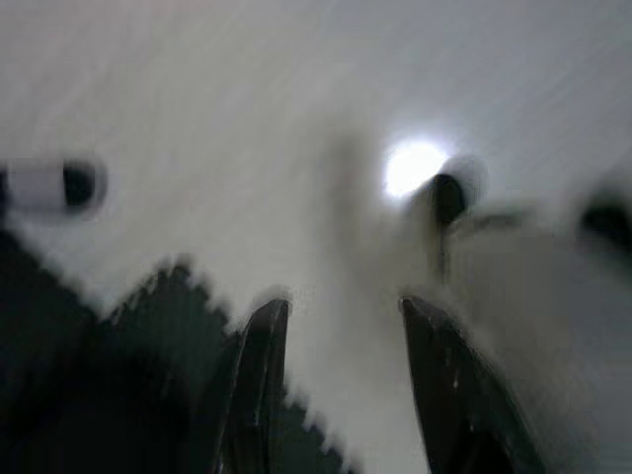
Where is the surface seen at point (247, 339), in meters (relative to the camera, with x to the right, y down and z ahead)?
(-0.016, 0.023, 0.088)

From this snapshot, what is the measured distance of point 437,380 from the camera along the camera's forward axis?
0.270ft

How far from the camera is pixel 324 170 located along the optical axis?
0.64 metres

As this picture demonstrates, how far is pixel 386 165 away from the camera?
2.019ft

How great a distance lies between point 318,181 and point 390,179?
113mm

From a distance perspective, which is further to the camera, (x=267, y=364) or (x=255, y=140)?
(x=255, y=140)

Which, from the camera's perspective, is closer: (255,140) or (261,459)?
(261,459)

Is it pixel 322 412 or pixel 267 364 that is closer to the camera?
pixel 267 364

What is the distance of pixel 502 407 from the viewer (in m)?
0.07

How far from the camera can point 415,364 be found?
9.4 cm

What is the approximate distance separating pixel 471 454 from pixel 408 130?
580mm

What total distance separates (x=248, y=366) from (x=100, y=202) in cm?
74.3

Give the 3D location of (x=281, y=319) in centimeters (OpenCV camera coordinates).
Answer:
(-0.9, 2.0, 9.6)

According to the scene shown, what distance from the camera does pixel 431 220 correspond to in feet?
2.00

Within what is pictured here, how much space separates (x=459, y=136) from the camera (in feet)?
1.93

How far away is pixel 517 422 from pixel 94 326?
29.73 inches

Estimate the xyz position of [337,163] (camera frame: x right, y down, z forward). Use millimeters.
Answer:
(28, -112, 630)

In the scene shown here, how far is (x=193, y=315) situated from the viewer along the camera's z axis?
0.69 metres

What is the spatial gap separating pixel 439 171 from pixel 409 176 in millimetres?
45

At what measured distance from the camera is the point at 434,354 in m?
0.09
